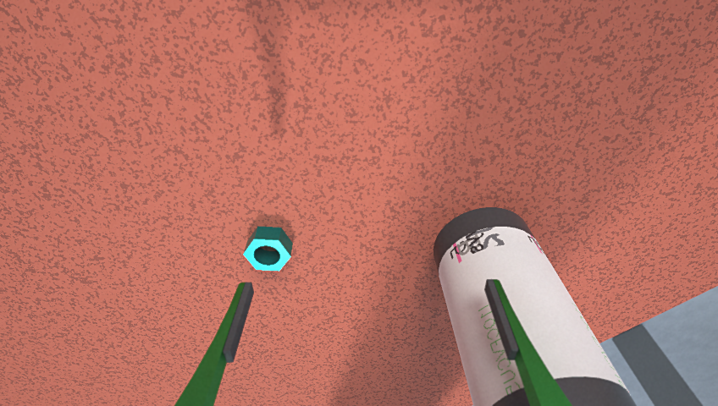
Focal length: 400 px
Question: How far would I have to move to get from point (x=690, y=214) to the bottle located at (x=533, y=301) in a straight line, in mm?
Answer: 117

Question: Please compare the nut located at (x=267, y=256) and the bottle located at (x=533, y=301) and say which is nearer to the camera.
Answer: bottle

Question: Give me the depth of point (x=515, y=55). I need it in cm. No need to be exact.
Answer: 15

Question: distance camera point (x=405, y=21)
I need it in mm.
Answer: 141

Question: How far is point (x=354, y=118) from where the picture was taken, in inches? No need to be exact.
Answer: 6

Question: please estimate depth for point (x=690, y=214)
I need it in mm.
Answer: 195

